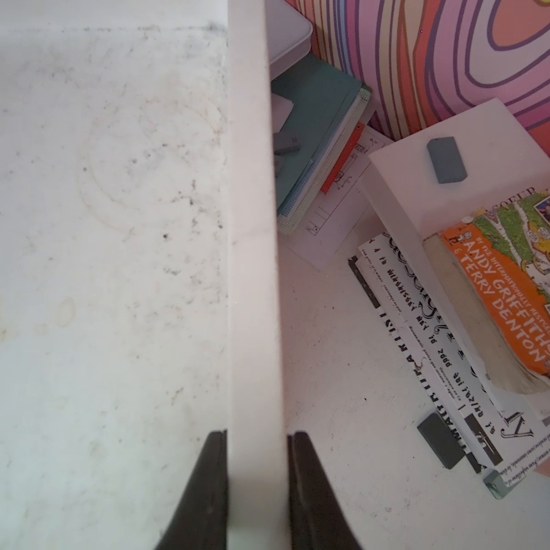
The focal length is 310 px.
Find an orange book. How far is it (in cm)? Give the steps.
Position in the image: (360, 127)
Edges: (324, 193), (363, 123)
Size in pixels = √((363 − 324)² + (193 − 123)²) = 80 px
True size ≈ 11.1 cm
Depth = focal length × true size / size in pixels = 310 × 11.1 / 80 = 43.0 cm
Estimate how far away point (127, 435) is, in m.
0.107
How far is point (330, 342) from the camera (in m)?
0.357
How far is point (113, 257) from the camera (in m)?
0.122
